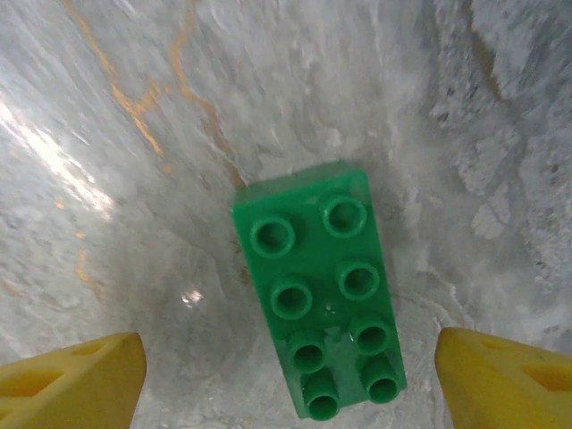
**Question:** Is the green lego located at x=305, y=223 less than 8 cm away from the gripper tips or not? Reply YES or NO.
**Answer:** YES

